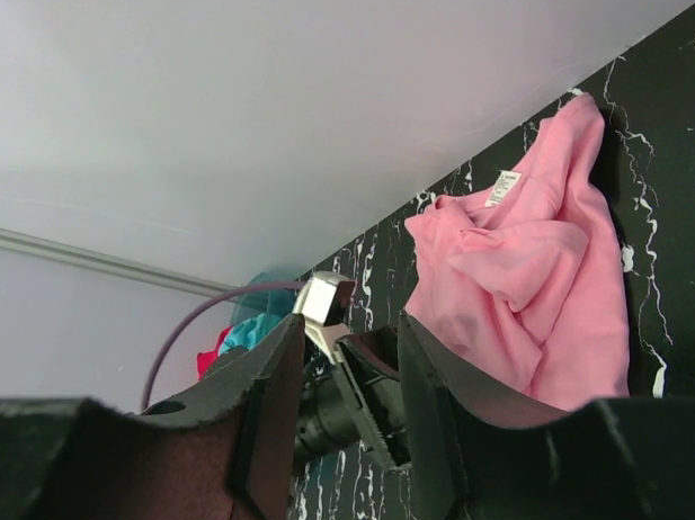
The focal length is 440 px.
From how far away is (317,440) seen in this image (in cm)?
35.6

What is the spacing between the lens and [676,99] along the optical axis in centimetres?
32.1

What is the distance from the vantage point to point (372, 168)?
1.808ft

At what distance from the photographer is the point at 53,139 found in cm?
53.7

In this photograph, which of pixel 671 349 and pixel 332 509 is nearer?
pixel 671 349

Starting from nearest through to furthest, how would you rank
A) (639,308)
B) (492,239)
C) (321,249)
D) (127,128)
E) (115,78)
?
(639,308), (492,239), (115,78), (127,128), (321,249)

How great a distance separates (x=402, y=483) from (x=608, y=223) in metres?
0.331

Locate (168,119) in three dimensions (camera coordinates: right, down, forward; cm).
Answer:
(-19.8, -15.5, 49.2)

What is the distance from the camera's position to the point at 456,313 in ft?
1.355

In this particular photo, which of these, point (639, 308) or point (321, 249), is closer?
point (639, 308)

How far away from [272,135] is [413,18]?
210mm

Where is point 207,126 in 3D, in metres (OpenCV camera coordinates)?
(-0.156, -0.149, 0.498)

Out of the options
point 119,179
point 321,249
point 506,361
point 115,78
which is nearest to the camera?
point 506,361

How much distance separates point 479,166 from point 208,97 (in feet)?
0.992

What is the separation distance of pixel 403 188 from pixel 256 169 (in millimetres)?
193

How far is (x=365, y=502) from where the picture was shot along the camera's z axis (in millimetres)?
511

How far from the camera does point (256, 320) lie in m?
0.839

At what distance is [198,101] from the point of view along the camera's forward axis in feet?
1.520

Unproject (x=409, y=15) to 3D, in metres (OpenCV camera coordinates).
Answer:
(0.051, -0.199, 0.359)

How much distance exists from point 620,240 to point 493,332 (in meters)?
0.122

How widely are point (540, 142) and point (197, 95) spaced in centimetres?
34.0

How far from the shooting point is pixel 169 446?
0.149 feet

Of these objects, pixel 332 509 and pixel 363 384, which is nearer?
pixel 363 384
